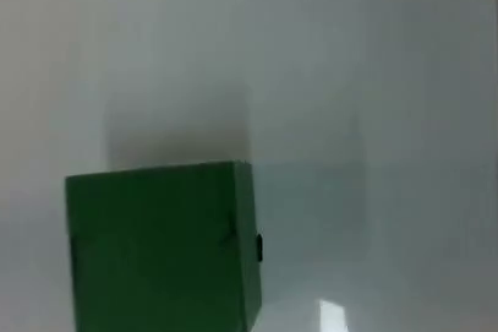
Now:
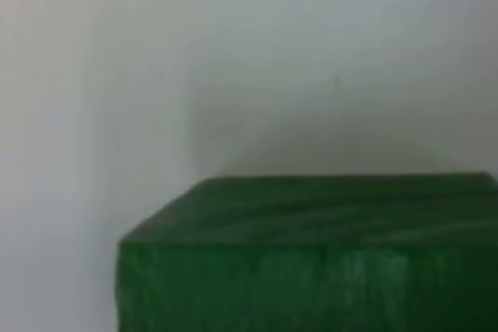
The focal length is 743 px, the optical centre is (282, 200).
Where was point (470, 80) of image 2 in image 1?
[230, 107]
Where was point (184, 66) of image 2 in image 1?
[90, 106]
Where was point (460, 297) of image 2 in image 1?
[185, 171]
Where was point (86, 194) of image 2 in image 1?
[40, 174]
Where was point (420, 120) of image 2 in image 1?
[208, 127]
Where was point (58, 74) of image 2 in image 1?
[26, 112]
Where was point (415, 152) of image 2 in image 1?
[206, 143]
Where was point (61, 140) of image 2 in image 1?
[27, 146]
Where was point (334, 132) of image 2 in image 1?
[167, 135]
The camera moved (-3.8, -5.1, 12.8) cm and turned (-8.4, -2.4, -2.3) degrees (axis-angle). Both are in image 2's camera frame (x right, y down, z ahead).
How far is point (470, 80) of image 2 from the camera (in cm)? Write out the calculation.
Same point in image 1: (230, 107)
Lens distortion: small
Without the rotation = (230, 107) rotated by (8.4, 2.4, 2.3) degrees = (266, -8)
Shift in x = 266 - 470 = -204 px
Pixels from centre = 266 - 282 = -16 px
Depth = (focal length * move right - pixels from centre * move ahead) / shift = (743 * (-3.8) - (-16) * 12.8) / (-204) = (-2823.4 - (-204.8)) / (-204) = -2618.6 / (-204) = 12.8 cm
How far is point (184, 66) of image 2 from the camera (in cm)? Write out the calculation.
Same point in image 1: (90, 106)
Lens distortion: small
Without the rotation = (90, 106) rotated by (8.4, 2.4, 2.3) degrees = (124, -13)
Shift in y = -13 - 66 = -79 px
Pixels from centre = -13 - 200 = -213 px
Depth = (focal length * move down - pixels from centre * move ahead) / shift = (743 * (-5.1) - (-213) * 12.8) / (-79) = (-3789.3 - (-2726.4)) / (-79) = -1062.9 / (-79) = 13.5 cm
